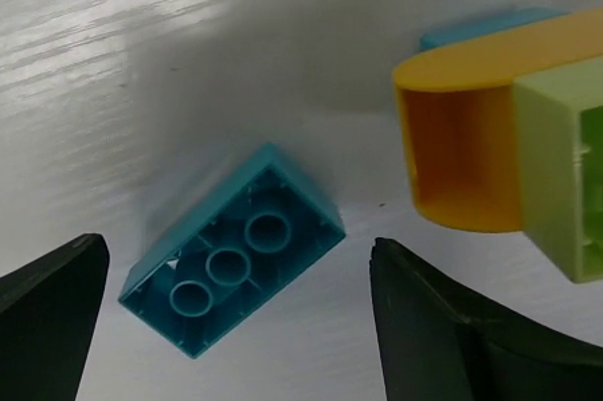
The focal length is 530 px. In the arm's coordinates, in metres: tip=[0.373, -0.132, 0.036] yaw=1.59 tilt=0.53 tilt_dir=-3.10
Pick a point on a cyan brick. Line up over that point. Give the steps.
Cyan brick: at (231, 251)
Going straight down, the gripper lands at: (229, 248)
Offset right in the image ≈ 0.000 m
Offset up in the image ≈ -0.004 m
Image right, in the arm's axes = (cos(yaw), sin(yaw)) = (cos(1.59), sin(1.59)) = (-0.019, 1.000)
Image up, in the arm's axes = (-sin(yaw), cos(yaw)) = (-1.000, -0.019)
Move = offset right × image right + offset up × image up = 0.000 × (-0.019, 1.000) + (-0.004) × (-1.000, -0.019) = (0.004, 0.000) m
Goal = tip + move = (0.373, -0.132) + (0.004, 0.000) = (0.377, -0.132) m
Length of the move = √(0.004² + 0.000²) = 0.004 m
Lined up already (within 0.02 m)? 0.004 < 0.02, so yes
